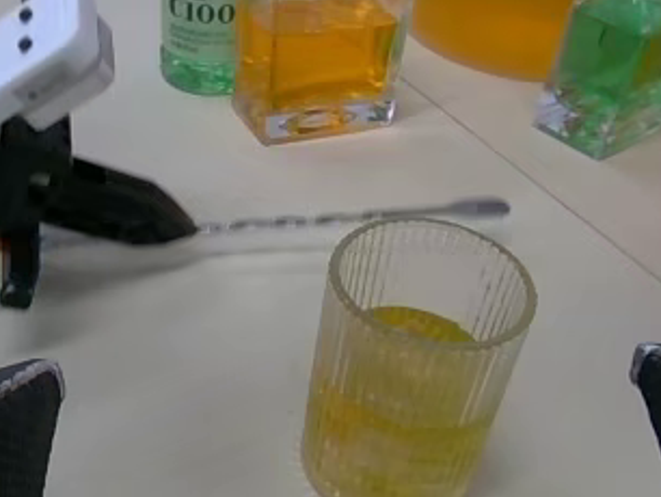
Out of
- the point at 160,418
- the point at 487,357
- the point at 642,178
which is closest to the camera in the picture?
the point at 487,357

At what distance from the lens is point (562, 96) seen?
552mm

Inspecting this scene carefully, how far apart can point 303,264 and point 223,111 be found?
15.4 cm

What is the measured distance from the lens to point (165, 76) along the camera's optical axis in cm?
55.4

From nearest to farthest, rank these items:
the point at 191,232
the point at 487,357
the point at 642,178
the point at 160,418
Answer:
the point at 487,357
the point at 160,418
the point at 191,232
the point at 642,178

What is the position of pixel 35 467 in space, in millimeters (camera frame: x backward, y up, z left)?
(-91, -25, 33)

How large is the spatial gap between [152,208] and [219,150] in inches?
4.28

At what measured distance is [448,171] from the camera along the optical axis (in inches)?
20.22

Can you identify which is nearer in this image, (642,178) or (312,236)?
(312,236)

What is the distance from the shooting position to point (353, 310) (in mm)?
267

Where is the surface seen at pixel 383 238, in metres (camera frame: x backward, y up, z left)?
(-0.302, 0.003, -0.018)

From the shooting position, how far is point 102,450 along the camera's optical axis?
1.028ft

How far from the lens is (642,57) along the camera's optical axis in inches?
20.43

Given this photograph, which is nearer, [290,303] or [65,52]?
[65,52]

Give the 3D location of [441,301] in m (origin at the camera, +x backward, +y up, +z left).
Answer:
(-0.315, -0.020, -0.040)

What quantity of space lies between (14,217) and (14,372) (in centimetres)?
27.3

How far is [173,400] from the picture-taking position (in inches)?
13.36

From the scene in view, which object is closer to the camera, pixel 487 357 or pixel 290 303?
pixel 487 357

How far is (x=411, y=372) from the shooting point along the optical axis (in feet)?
0.874

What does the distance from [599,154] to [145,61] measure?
0.298 m

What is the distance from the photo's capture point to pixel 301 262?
1.389 ft

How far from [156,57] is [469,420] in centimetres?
38.3

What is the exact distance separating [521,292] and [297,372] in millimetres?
119
